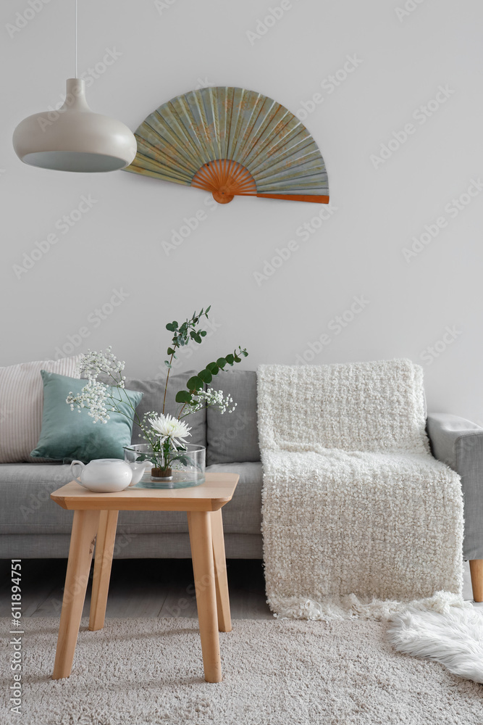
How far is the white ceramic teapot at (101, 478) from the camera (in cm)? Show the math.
Edge pixels: (72, 474), (132, 474)
True size ≈ 16.4 cm
Size in pixels = 132 − 72 = 60 px
Focal length ≈ 590 px
Distance = focal length × true size / size in pixels = 590 × 16.4 / 60 = 161.3 cm
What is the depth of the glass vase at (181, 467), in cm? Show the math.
Edge pixels: (124, 458), (205, 458)
True size ≈ 23.5 cm
Size in pixels = 205 − 124 = 81 px
Distance = focal length × true size / size in pixels = 590 × 23.5 / 81 = 171.2 cm
